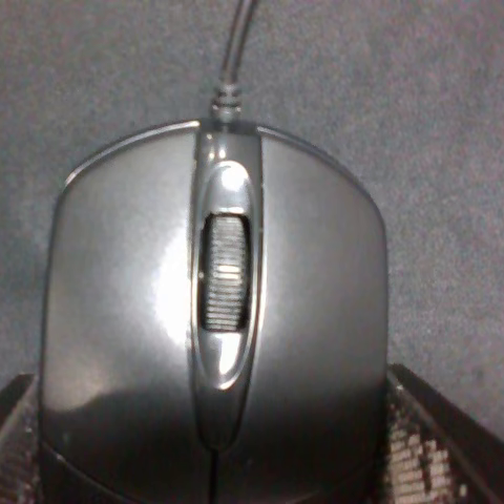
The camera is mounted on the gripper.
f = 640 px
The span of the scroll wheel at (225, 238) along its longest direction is 1.9 cm.
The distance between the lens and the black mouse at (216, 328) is 10.3 cm.
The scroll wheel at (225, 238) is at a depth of 10.4 cm.
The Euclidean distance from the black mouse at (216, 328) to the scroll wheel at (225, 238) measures 1.5 cm.
